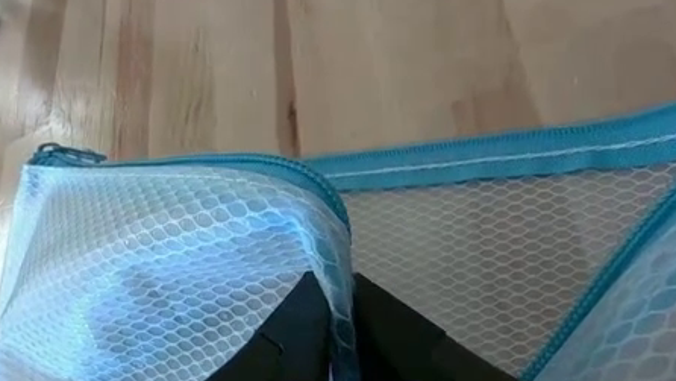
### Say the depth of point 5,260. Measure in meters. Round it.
0.27 metres

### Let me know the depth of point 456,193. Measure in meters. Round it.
0.18 metres

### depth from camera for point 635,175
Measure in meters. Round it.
0.16 metres

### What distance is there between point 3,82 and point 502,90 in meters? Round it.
0.35 metres

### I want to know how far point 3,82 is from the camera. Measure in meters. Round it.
0.35 metres

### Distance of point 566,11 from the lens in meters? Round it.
0.19 metres

